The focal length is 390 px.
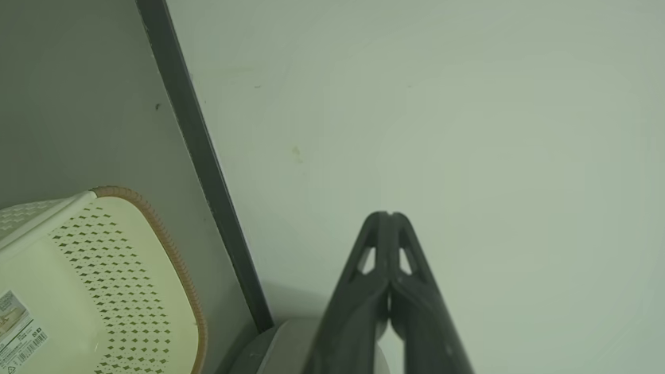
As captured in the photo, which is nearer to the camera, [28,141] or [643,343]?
[28,141]

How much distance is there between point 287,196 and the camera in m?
0.674

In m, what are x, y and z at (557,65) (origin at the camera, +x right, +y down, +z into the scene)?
(0.289, -0.158, 0.469)

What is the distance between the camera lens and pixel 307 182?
65.2cm

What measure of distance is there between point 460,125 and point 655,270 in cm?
38.4

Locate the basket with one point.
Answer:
(55,321)

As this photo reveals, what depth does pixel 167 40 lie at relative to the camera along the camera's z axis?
61.9 centimetres

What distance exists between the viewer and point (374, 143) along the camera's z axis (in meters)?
0.588

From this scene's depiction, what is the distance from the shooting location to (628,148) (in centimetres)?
46.9

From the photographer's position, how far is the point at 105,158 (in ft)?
1.773

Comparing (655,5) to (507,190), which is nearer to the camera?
(655,5)

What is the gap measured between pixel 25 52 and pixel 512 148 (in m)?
0.601

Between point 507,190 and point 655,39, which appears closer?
point 655,39

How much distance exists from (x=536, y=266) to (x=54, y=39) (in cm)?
72.5

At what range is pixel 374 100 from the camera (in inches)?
22.27

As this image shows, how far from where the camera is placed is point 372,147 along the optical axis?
1.941 feet

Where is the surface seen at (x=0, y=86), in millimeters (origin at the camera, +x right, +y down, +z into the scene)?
(-343, -104, 435)

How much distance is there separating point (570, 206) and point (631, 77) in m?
0.187
